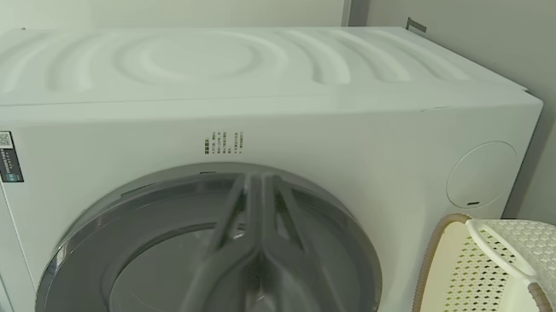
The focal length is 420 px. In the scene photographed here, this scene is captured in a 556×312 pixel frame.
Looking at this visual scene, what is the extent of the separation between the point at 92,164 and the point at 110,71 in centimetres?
16.5

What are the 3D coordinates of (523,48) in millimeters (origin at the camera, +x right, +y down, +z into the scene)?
(345, -152, 607)

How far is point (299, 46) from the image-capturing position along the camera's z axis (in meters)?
0.679

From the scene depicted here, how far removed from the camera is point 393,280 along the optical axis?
643mm

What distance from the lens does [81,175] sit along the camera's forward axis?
45.1 cm

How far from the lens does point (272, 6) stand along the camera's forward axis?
0.977 meters

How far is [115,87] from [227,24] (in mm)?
528

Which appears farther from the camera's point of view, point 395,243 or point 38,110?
point 395,243

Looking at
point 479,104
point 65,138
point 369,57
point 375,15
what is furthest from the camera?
point 375,15

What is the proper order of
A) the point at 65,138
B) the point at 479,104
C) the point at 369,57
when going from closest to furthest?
the point at 65,138
the point at 479,104
the point at 369,57

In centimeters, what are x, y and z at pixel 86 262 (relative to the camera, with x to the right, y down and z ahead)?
(-21.9, 12.3, 46.1)

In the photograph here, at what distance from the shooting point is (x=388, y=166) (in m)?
0.533

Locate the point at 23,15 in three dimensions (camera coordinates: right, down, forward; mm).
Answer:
(-561, -310, 863)

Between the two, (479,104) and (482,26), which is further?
(482,26)

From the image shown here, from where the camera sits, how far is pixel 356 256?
1.771 feet

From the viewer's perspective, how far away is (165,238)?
1.611 feet

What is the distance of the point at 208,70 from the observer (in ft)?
1.873

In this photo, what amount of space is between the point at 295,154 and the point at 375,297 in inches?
10.04

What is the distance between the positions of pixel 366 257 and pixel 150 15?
2.341 feet

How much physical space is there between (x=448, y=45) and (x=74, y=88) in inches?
24.97

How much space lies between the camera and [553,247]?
50.1cm

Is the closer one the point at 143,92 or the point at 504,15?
the point at 143,92

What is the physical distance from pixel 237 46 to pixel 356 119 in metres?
0.269
